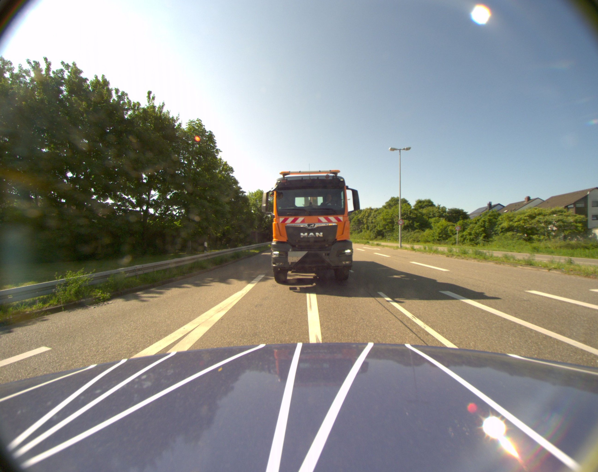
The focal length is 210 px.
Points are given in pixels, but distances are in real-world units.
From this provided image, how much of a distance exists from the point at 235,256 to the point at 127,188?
799 centimetres

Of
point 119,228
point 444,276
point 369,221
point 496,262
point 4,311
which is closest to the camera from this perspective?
point 4,311

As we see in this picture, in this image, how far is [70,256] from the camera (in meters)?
14.4

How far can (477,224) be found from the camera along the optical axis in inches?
1176

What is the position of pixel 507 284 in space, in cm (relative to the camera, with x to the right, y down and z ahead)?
(658, 145, 665)

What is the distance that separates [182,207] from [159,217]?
2.62 m

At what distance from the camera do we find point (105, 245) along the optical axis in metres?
15.5

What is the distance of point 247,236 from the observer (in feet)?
104

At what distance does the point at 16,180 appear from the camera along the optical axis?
33.5 feet

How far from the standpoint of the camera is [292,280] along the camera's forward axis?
8065 mm

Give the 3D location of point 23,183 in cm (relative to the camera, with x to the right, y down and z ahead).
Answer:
(-1340, -268, 1019)

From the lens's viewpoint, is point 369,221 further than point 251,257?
Yes

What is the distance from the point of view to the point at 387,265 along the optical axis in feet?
37.0

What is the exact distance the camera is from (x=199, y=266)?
9.87 metres

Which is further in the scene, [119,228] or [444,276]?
[119,228]

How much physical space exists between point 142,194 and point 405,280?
15881mm

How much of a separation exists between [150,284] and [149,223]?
437 inches

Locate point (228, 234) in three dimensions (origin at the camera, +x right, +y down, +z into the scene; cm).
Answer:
(-925, -54, 2700)

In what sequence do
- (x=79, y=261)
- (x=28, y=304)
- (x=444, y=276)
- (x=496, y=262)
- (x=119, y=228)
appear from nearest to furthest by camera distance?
(x=28, y=304) → (x=444, y=276) → (x=496, y=262) → (x=119, y=228) → (x=79, y=261)

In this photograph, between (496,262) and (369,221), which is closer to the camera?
(496,262)

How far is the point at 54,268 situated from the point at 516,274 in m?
21.6

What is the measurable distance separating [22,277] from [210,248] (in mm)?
14807

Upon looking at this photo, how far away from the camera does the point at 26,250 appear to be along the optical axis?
1283 centimetres
